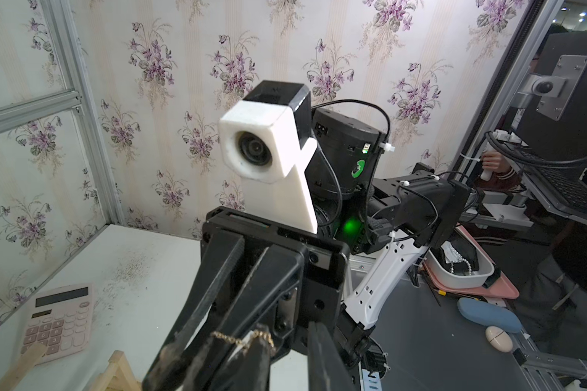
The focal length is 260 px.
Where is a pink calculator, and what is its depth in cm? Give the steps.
Position in the image: (58, 319)
Endpoints: (25, 318), (90, 326)
Size in the image = √((90 − 25)² + (326 − 318)²) = 65 px
True size ≈ 13.5 cm
Depth = focal length × true size / size in the image = 260 × 13.5 / 65 = 54.0 cm
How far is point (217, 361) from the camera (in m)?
0.107
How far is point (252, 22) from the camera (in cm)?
59.1
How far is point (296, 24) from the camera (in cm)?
58.4
